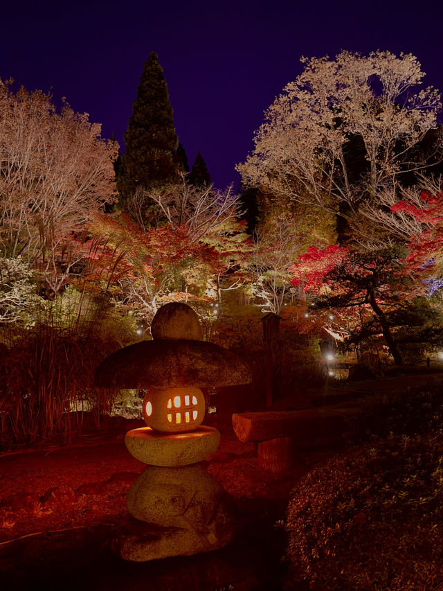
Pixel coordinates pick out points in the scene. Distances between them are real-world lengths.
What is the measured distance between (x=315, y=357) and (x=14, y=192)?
9508mm

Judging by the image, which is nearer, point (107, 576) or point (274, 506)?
point (107, 576)

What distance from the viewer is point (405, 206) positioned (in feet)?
35.2

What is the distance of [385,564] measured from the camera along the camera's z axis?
171 cm

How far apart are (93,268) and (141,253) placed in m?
6.50

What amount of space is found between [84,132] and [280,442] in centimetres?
1042

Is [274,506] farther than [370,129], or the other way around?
[370,129]

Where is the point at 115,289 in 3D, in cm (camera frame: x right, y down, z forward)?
(-293, -15, 1117)

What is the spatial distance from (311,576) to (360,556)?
33 cm

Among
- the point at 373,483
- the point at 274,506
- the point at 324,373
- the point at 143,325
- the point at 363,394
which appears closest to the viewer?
the point at 373,483

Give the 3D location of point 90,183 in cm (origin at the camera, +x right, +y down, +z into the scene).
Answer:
(-376, -322, 1155)

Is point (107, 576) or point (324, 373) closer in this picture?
point (107, 576)

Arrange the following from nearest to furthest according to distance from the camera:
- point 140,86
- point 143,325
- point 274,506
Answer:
point 274,506, point 143,325, point 140,86

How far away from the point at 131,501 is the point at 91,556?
1.23ft

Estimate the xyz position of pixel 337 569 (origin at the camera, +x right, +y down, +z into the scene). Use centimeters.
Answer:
(52, 123, 181)

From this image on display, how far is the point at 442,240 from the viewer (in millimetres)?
8680

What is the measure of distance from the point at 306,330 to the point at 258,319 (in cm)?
471

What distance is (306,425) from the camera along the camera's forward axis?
4066 millimetres

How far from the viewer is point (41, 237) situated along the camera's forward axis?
419 cm

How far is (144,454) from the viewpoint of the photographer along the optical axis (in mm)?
2623

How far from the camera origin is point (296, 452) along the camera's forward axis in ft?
13.2

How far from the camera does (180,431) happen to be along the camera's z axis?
2.76 meters

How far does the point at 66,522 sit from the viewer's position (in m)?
2.92
